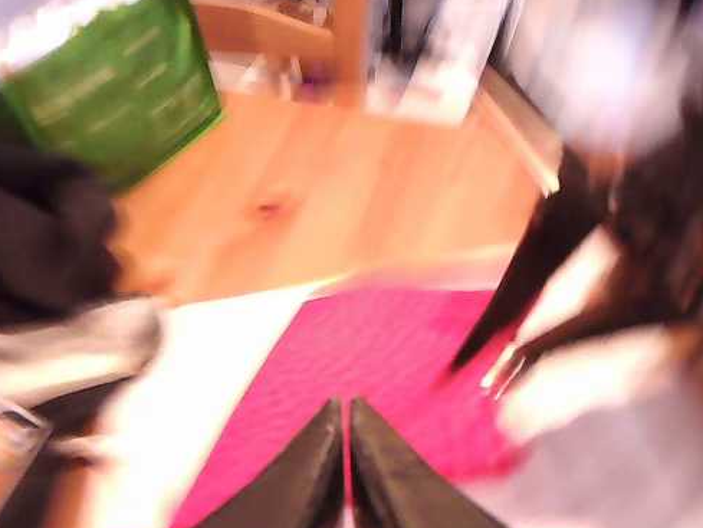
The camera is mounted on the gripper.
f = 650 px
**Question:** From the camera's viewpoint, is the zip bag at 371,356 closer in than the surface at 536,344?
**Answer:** No

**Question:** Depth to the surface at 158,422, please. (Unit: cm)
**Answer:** Roughly 37 cm from the viewpoint.

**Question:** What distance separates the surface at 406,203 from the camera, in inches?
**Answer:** The camera is 19 in from the surface at 406,203.

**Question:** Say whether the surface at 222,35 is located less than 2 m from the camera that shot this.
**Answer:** Yes

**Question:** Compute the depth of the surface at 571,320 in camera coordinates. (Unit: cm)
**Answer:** Somewhere near 23 cm.

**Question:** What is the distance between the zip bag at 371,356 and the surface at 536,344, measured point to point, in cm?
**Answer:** Roughly 12 cm.

